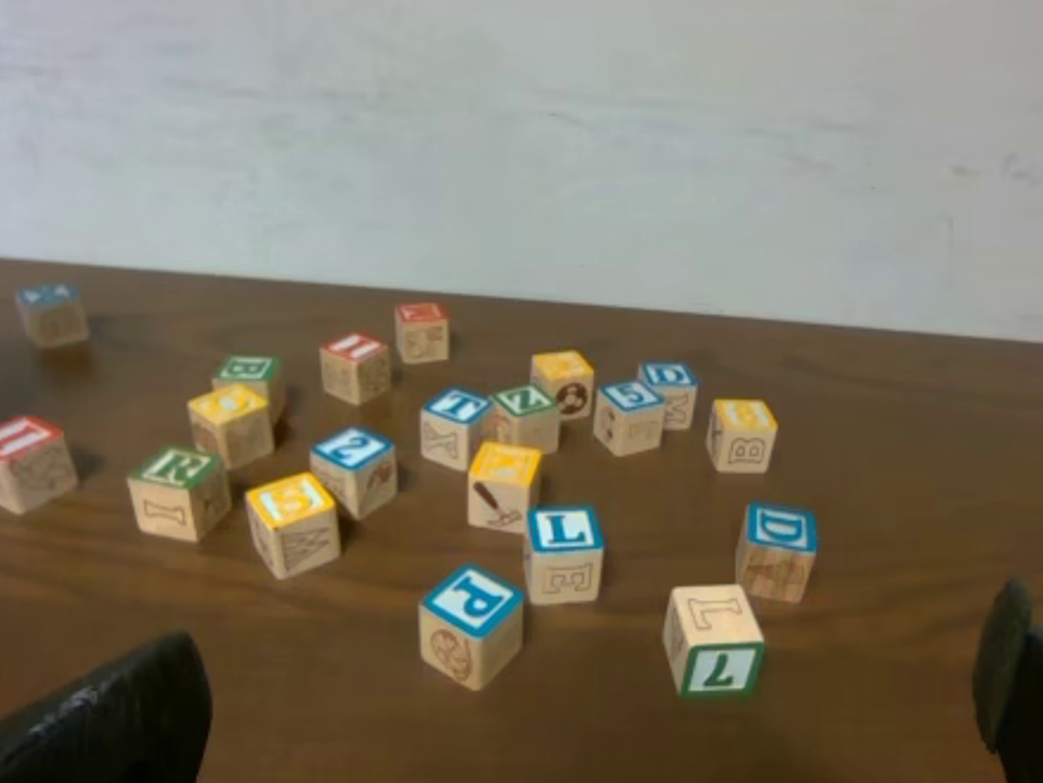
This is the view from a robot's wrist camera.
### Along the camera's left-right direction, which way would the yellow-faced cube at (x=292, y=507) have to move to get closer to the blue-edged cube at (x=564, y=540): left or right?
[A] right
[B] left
A

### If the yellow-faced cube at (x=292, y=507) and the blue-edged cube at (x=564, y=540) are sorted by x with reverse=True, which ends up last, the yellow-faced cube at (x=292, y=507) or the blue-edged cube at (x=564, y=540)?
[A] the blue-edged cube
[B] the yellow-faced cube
B

